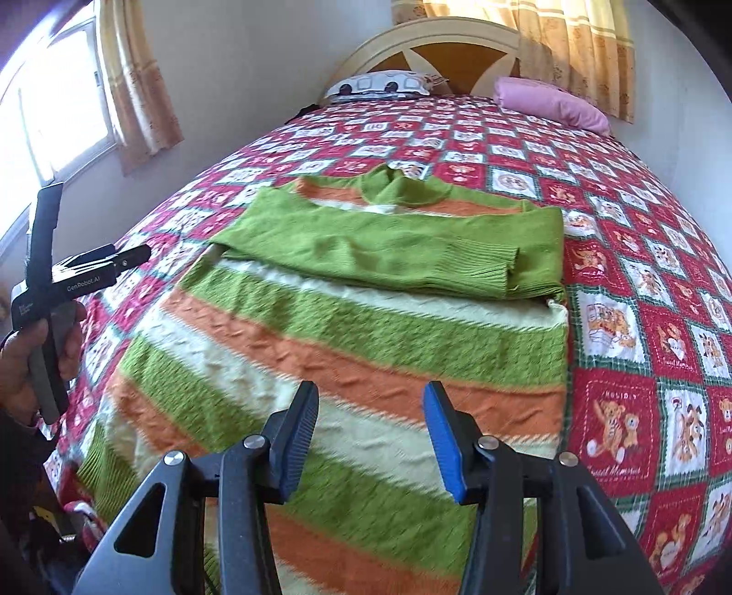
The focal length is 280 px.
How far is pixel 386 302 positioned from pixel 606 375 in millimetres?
190

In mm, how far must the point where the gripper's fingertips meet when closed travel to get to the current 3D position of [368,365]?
64

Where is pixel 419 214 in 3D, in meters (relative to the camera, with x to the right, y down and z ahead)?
(0.060, -0.117, 0.306)

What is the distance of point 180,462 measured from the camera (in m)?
0.061

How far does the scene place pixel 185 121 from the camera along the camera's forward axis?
1093mm

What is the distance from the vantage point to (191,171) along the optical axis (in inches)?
50.76

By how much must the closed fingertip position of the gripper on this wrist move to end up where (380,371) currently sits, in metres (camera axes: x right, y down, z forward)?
(0.007, 0.001, 0.061)

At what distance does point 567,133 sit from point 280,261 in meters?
1.084

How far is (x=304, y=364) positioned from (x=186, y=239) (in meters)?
0.375

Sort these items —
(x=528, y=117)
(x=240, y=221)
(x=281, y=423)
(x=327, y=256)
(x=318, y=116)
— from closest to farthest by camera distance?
1. (x=281, y=423)
2. (x=327, y=256)
3. (x=240, y=221)
4. (x=528, y=117)
5. (x=318, y=116)

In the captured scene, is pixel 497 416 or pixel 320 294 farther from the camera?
pixel 320 294

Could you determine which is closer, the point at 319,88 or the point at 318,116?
the point at 318,116

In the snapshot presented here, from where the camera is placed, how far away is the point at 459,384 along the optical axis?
0.557 feet

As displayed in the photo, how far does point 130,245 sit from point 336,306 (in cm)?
57.8

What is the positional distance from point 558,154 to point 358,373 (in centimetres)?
71.3

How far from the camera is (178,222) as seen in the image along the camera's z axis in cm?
46.2

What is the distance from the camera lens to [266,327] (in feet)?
0.769

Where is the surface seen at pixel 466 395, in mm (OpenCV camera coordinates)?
(62, 50, 165)

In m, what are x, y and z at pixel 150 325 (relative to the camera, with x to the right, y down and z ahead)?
(-0.258, 0.011, 0.262)

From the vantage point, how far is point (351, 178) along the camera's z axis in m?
0.406

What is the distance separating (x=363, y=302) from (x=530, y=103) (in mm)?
1248

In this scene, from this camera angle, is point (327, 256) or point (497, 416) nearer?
point (497, 416)

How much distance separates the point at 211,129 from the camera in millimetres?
1281

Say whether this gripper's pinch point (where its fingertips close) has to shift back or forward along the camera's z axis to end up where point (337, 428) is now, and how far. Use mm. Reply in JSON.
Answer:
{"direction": "forward", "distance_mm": 39}

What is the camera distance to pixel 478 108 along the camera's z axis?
86.8 cm

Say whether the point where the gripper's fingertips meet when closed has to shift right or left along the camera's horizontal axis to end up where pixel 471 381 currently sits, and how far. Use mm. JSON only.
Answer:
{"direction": "right", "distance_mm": 65}

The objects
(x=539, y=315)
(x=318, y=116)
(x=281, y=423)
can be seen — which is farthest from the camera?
(x=318, y=116)
